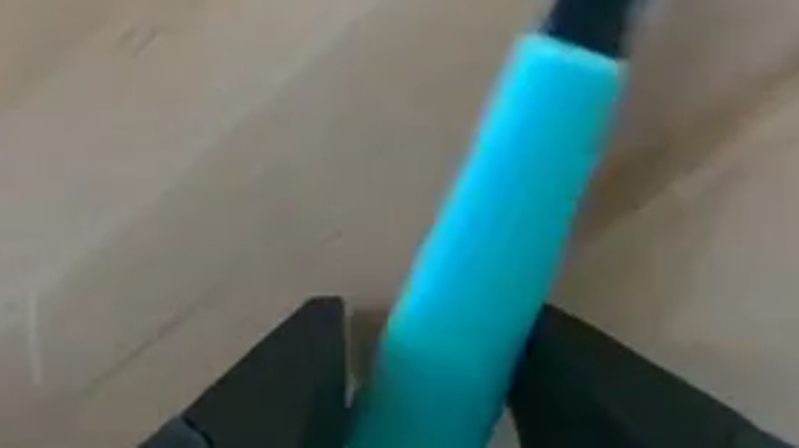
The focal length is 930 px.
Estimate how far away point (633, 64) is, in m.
0.090
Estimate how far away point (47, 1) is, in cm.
9.9
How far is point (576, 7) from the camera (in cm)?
8.8
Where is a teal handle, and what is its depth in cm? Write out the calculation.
Location: (487, 268)
Edge pixels: (382, 337), (506, 384)
Size in pixels = √((506 − 382)² + (384 − 337)²) = 133 px
Physical size ≈ 1.3 cm
Distance = focal length × physical size / size in pixels = 930 × 1.3 / 133 = 9.1 cm
